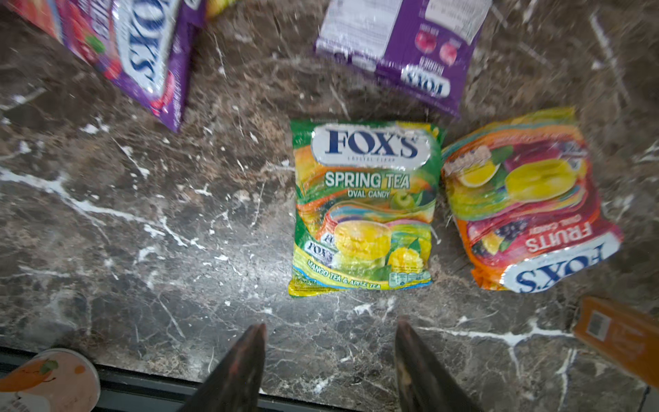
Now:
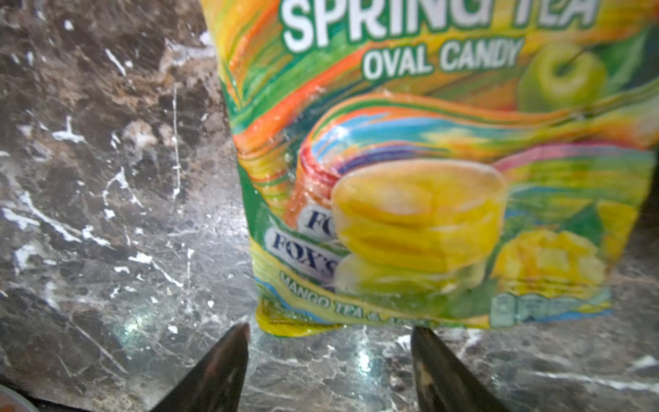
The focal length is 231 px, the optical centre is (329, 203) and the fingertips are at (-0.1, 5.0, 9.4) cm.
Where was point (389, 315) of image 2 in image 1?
[351, 279]
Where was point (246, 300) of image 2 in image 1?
[278, 284]
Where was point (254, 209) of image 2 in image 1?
[302, 233]
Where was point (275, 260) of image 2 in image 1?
[307, 254]
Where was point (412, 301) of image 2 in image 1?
[360, 272]
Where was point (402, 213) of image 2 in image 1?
[357, 237]
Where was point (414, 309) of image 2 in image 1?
[361, 276]
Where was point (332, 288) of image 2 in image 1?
[330, 266]
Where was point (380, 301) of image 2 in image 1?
[348, 272]
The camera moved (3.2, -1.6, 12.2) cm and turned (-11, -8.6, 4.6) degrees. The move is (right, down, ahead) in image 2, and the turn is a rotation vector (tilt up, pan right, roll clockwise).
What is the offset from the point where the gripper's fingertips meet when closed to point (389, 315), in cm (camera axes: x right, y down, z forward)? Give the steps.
In image 1: (351, 279)
Lens distortion: small
Without the rotation = (351, 279) rotated by (11, 8.6, -4.6) degrees = (389, 230)
Shift in y = 230 - 315 = -85 px
Pixels from centre = 230 - 203 = 27 px
Depth = (focal length * move down - pixels from centre * move ahead) / shift = (231 * (-1.6) - 27 * 12.2) / (-85) = (-369.6 - 329.4) / (-85) = -699 / (-85) = 8.2 cm
Right of the camera ≈ 2.2 cm
Down from the camera ≈ 3.7 cm
From the fingertips = (right, down, depth) - fingertips = (2.2, 3.7, 8.2) - (-0.1, 5.0, 9.4) = (2.3, -1.3, -1.2) cm
Would closing now pinch that exact spot? maybe
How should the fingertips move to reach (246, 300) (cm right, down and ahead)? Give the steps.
In image 1: (278, 284)
Lens distortion: small
Without the rotation = (278, 284) rotated by (11, 8.6, -4.6) degrees = (320, 238)
Shift in x = 320 - 246 = 74 px
Pixels from centre = 320 - 329 = -9 px
Depth = (focal length * move right - pixels from centre * move ahead) / shift = (231 * 3.2 - (-9) * 12.2) / 74 = (739.2 - (-109.8)) / 74 = 849 / 74 = 11.5 cm
Right of the camera ≈ -4.1 cm
Down from the camera ≈ 4.5 cm
From the fingertips = (right, down, depth) - fingertips = (-4.1, 4.5, 11.5) - (-0.1, 5.0, 9.4) = (-4.0, -0.5, 2.1) cm
Would closing now pinch that exact spot? no
